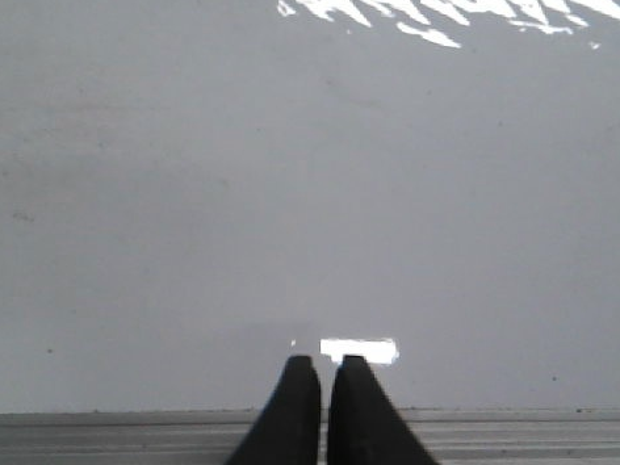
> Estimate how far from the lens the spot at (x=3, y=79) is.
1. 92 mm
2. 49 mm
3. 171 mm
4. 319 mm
3. 171 mm
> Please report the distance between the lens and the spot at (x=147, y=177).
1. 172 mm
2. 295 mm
1. 172 mm
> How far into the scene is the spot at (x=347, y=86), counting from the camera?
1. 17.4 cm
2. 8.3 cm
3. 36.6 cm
1. 17.4 cm
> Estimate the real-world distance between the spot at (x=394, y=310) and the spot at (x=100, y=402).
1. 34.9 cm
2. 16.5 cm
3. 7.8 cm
3. 7.8 cm
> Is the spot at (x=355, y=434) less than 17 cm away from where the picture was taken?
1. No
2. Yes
2. Yes
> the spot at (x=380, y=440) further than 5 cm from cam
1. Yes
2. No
1. Yes
